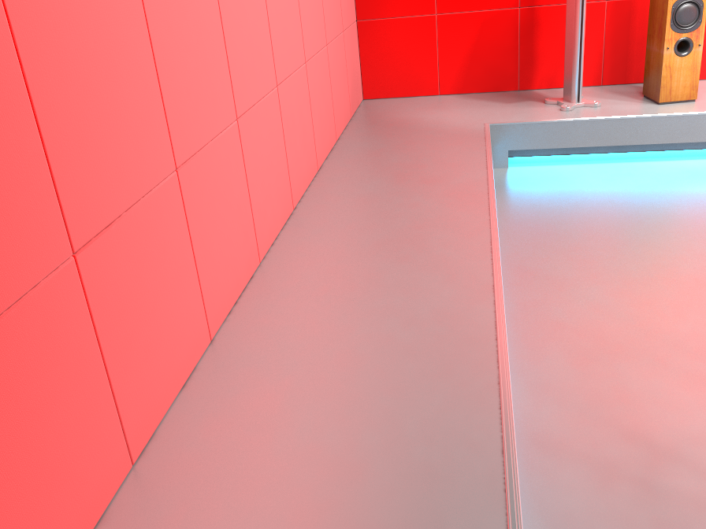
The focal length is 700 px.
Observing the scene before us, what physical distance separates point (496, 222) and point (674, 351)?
730mm

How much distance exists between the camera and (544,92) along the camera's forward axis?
14.2 feet

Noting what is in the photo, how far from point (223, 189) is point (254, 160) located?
0.32 metres

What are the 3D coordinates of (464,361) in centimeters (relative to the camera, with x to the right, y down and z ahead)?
(28, 24, 174)

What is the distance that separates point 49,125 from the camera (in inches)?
47.6

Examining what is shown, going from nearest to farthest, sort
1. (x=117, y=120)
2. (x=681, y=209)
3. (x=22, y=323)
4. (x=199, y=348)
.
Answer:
1. (x=22, y=323)
2. (x=117, y=120)
3. (x=199, y=348)
4. (x=681, y=209)

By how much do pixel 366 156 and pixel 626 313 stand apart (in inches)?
60.3

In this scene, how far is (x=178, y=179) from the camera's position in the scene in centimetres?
174

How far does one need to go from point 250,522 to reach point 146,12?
113 cm

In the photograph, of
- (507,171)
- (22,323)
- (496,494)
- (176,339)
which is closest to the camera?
(22,323)

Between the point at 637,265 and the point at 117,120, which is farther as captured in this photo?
the point at 637,265

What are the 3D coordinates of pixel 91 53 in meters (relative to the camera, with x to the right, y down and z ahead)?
(-0.51, -0.41, 1.35)

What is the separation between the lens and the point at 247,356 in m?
1.85

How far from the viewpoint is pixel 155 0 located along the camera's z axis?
5.32ft

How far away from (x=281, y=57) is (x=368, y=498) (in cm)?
185

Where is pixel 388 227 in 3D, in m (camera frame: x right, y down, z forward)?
(0.13, -0.14, 2.58)

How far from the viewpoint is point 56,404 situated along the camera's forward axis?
4.02 ft

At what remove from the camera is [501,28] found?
14.0 feet

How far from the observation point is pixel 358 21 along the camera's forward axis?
14.4 ft

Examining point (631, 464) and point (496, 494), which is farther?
point (631, 464)

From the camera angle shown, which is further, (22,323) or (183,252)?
(183,252)

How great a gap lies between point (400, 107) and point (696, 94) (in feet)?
5.41

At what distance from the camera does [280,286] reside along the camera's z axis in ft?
7.27
